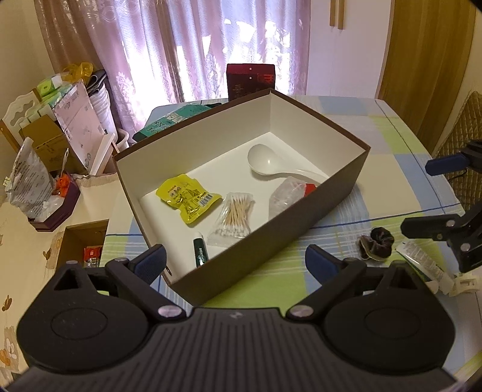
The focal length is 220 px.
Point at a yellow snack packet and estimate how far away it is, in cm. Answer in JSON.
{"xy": [188, 197], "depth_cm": 38.9}
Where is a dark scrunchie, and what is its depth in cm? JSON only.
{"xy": [377, 243], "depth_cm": 28.7}
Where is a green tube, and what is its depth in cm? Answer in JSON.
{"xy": [201, 253], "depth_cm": 33.6}
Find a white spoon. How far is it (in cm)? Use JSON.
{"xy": [265, 163], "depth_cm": 43.9}
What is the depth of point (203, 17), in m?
1.046
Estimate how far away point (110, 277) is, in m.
0.076
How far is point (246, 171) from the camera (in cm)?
44.3
